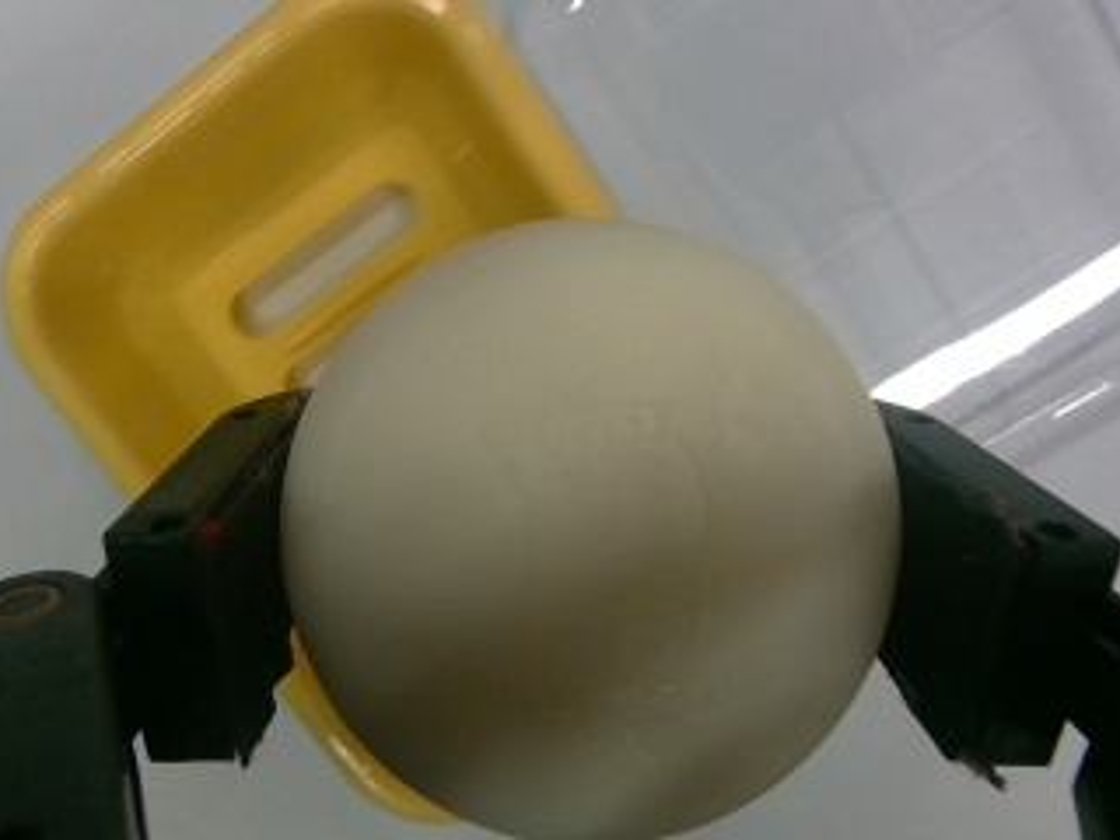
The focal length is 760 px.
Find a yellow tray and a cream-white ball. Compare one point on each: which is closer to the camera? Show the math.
Yellow tray: pixel (358, 141), depth ~ 13.6 cm
Cream-white ball: pixel (589, 481), depth ~ 6.2 cm
Comparison: 6.2 < 13.6
Closer: cream-white ball
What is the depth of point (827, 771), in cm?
17.0
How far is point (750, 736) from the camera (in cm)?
6.6
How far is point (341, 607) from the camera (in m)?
0.069
